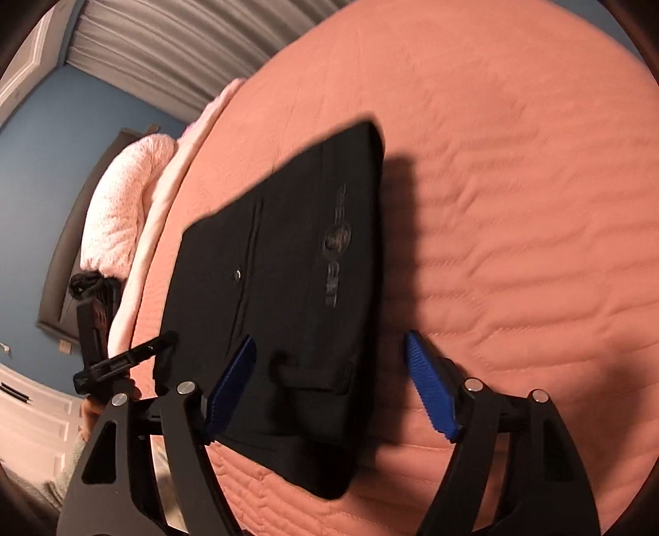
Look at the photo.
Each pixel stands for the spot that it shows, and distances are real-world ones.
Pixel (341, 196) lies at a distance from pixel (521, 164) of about 10 cm.
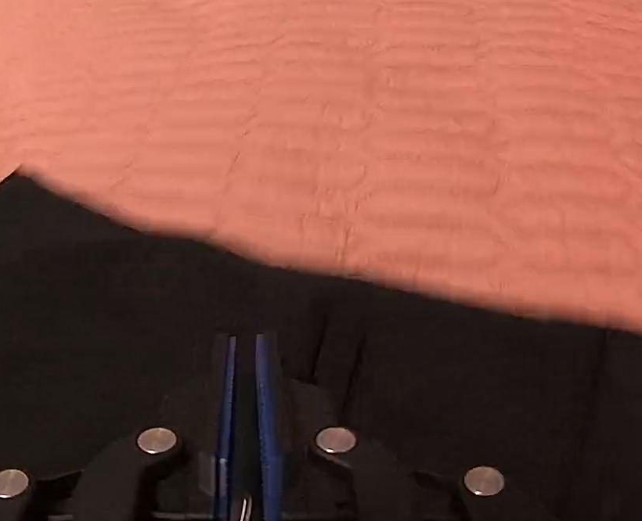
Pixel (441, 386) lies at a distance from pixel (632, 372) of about 7 cm.
